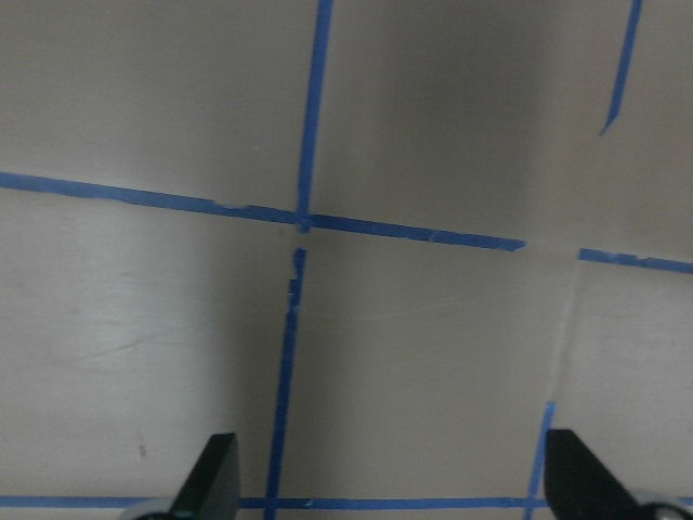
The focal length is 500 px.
The point at 107,334 has a depth from the camera of 37.1 centimeters.
Of the point at 299,496 and the point at 235,121, the lower depth value goes to the point at 235,121.
The estimated distance from the point at 459,198 to the point at 397,163 is 5.9 centimeters.
Measured in 3D, the distance from the point at 481,143 to the point at 235,121 is 18.8 centimeters.
The straight-line distance between the point at 299,496 and the point at 247,127 is 30.5 centimeters.
